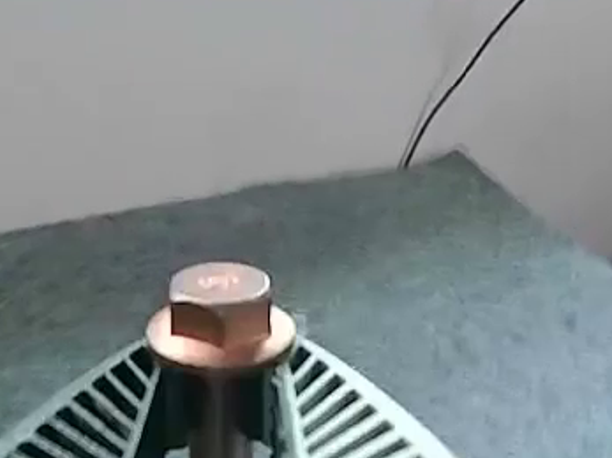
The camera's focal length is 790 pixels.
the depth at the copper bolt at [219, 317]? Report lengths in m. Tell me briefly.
Approximately 0.114 m.

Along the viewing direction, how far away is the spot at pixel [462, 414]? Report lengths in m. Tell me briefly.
Somewhere near 0.458 m.

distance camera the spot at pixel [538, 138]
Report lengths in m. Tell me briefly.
About 0.851 m from the camera.

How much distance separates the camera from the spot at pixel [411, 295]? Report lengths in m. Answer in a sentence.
The spot at pixel [411, 295] sits about 0.550 m away.

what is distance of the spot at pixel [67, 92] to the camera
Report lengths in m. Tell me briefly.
0.460 m.

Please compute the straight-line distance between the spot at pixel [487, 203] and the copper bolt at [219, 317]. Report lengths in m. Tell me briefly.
Around 0.616 m, point to point.

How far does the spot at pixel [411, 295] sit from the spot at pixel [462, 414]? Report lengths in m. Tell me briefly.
Just about 0.111 m.

